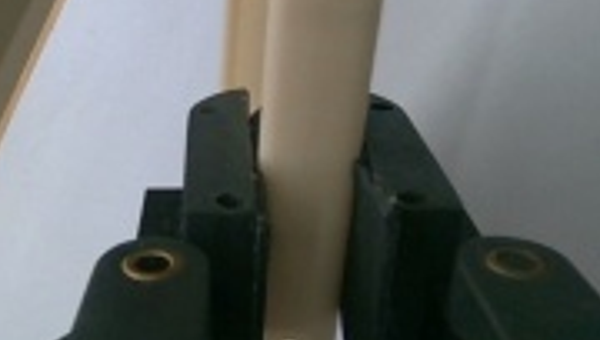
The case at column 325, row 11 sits 7.5cm from the camera.
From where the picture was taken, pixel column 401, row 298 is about 8.2cm away.
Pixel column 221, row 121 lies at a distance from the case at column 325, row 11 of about 3.2cm.
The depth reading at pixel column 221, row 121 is 10.3cm.
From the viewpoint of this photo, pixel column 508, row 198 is 16.1cm away.
